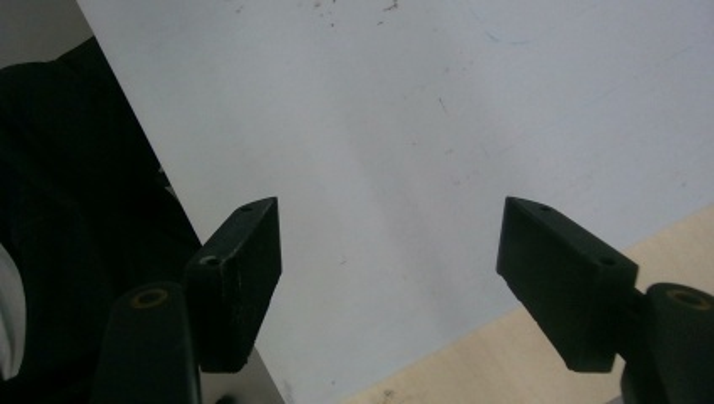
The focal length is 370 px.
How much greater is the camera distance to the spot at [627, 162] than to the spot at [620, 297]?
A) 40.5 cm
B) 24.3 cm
B

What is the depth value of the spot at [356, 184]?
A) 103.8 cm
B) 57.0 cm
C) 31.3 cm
C

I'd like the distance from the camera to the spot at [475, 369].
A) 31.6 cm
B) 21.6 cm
A

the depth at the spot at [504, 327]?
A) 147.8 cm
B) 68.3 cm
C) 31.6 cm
C

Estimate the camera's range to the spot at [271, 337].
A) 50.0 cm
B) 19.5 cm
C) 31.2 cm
C

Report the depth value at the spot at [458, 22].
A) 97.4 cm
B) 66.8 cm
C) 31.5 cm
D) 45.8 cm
C

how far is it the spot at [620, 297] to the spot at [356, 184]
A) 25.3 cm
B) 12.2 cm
A

